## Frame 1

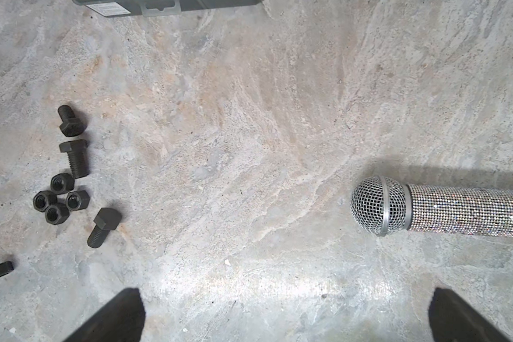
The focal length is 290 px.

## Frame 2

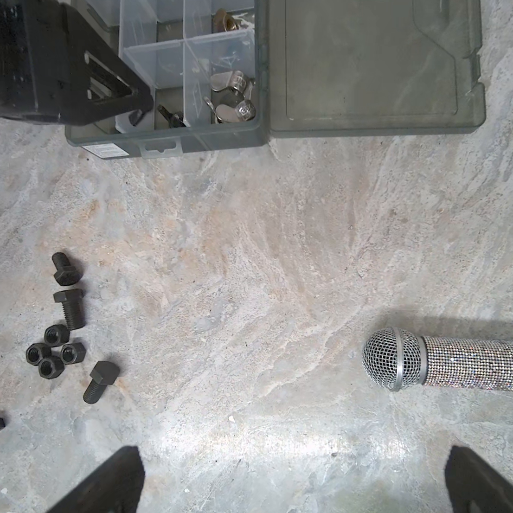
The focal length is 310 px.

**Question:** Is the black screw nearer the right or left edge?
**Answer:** Left

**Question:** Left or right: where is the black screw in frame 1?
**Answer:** Left

